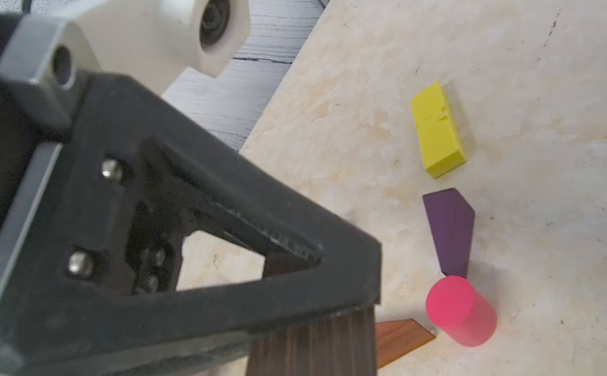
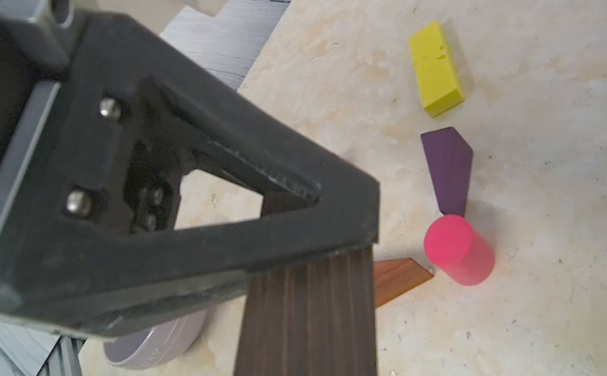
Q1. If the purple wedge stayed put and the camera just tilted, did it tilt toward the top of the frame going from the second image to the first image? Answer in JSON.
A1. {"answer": "yes"}

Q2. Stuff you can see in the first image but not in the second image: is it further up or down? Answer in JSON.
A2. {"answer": "up"}

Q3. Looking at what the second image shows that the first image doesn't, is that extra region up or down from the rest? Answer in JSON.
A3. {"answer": "down"}

